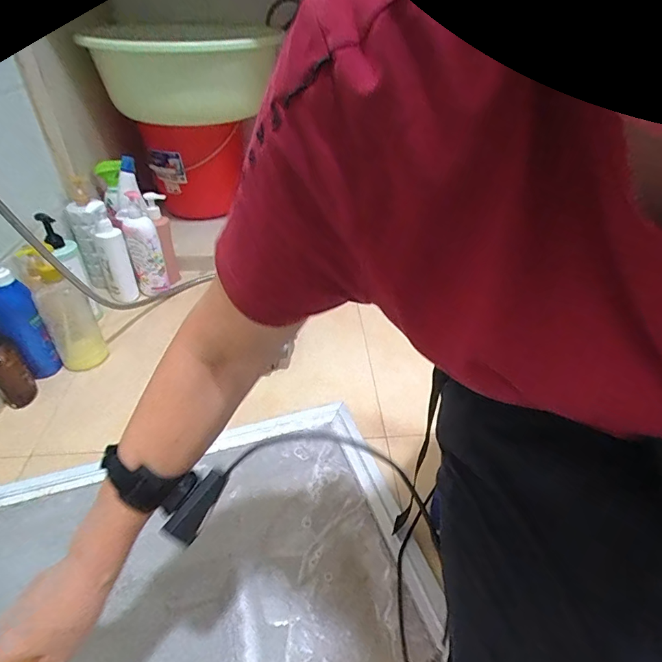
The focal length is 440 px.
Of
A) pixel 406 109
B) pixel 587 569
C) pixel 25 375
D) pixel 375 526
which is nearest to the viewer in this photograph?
pixel 406 109

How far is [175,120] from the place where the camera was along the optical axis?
93.7 centimetres

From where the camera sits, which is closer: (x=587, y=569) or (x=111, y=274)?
(x=587, y=569)

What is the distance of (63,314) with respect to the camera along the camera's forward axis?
2.618ft

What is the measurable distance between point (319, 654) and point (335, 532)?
14.5 cm

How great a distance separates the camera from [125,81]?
0.991 metres

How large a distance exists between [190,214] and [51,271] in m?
0.528

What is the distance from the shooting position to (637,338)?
21.5 centimetres

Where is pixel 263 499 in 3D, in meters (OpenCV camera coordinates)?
(-0.100, 0.250, 0.658)

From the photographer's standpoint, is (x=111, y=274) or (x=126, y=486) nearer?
(x=126, y=486)

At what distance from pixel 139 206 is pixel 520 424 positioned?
3.066 ft

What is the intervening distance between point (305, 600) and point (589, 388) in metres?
0.466

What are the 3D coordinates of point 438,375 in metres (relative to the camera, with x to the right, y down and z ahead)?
(0.121, 0.051, 0.500)

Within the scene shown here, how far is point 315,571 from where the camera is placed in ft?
1.901

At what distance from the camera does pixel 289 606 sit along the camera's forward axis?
0.544 metres

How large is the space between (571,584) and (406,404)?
53.1 centimetres

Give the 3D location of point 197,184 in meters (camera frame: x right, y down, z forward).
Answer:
(-0.369, -0.404, 1.221)

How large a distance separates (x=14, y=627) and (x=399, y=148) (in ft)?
1.538

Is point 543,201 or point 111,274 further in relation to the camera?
point 111,274

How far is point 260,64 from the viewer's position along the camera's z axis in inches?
41.14

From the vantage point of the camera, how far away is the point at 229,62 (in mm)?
977

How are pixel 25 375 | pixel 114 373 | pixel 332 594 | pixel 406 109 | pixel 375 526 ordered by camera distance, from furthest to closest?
pixel 114 373 → pixel 25 375 → pixel 375 526 → pixel 332 594 → pixel 406 109

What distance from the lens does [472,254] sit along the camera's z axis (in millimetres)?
211
